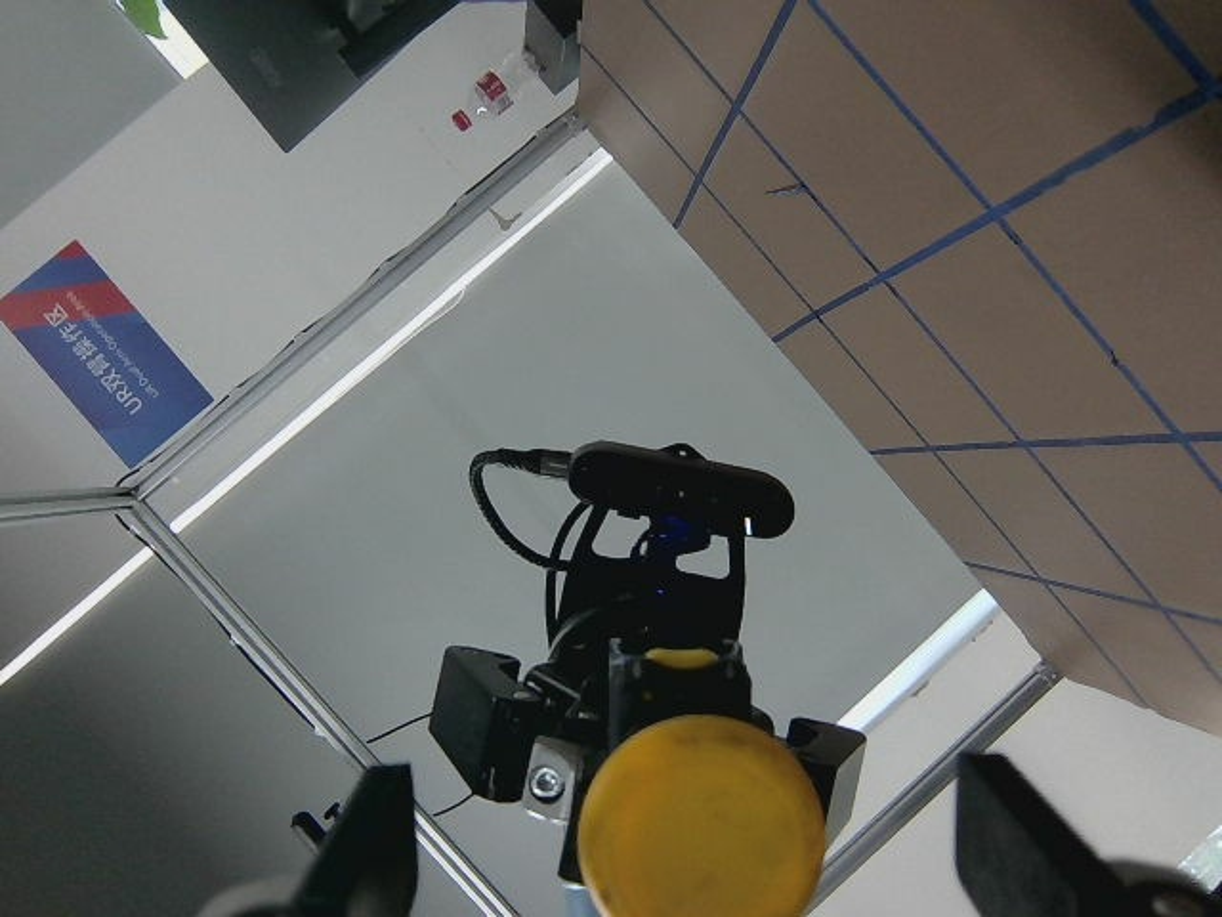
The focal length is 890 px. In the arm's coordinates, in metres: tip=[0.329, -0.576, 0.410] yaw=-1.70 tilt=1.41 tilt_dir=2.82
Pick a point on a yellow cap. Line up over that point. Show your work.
Yellow cap: pixel (701, 816)
Spot straight below the gripper: right of the picture
Gap right in the picture ≈ 0.001 m
Gap up in the picture ≈ 0.025 m
Picture right, in the arm's axes = (cos(yaw), sin(yaw)) = (cos(-1.70), sin(-1.70)) = (-0.129, -0.992)
Picture up, in the arm's axes = (-sin(yaw), cos(yaw)) = (0.992, -0.129)
Move = gap right × picture right + gap up × picture up = 0.001 × (-0.129, -0.992) + 0.025 × (0.992, -0.129) = (0.025, -0.004) m
Goal = tip + move = (0.329, -0.576) + (0.025, -0.004) = (0.354, -0.580) m
Distance to move = √(0.025² + (-0.004)²) = 0.025 m
Lined up before the move (within 0.02 m)? 0.025 ≥ 0.02, so no
